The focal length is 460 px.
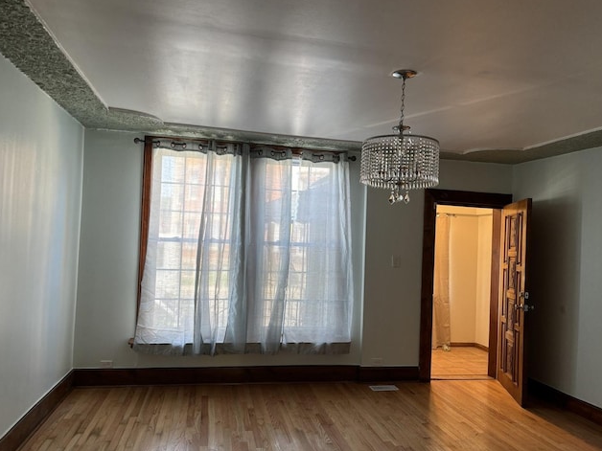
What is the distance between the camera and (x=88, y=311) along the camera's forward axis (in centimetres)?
426

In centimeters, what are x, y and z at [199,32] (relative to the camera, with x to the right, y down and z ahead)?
(-46, -88, 209)

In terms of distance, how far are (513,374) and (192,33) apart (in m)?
4.14

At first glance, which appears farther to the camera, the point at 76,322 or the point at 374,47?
the point at 76,322

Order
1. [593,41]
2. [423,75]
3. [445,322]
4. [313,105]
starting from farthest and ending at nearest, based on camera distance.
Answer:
[445,322], [313,105], [423,75], [593,41]

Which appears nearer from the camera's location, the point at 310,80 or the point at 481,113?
the point at 310,80

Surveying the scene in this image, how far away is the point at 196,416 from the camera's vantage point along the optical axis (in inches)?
144

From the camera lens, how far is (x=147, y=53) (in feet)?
7.82

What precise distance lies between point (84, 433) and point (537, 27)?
367 cm

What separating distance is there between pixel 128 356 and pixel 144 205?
1.42m

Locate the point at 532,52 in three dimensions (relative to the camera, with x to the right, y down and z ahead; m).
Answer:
(1.09, -0.82, 2.16)

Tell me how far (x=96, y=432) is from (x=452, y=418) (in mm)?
2762

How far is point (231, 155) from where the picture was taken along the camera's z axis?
4449 mm

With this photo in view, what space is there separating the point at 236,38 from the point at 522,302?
3.61 metres

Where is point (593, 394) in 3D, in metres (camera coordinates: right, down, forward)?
(2.49, 1.44, 3.92)

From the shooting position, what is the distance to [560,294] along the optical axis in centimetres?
441

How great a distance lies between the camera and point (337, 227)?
4648 millimetres

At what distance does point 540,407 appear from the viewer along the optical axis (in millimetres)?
4196

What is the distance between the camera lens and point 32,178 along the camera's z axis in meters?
3.04

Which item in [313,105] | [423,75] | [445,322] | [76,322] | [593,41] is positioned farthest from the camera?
[445,322]

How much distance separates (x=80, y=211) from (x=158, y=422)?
2.03 metres

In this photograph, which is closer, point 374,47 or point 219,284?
point 374,47

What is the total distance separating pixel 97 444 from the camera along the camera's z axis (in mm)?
3105
